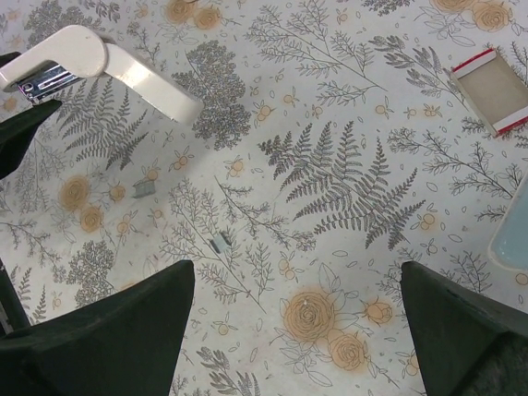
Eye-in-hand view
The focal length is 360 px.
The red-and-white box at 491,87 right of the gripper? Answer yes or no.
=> yes
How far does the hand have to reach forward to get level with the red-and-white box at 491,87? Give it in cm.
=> about 19 centimetres
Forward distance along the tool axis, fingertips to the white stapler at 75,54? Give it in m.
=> about 0.11 metres
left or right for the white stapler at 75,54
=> left
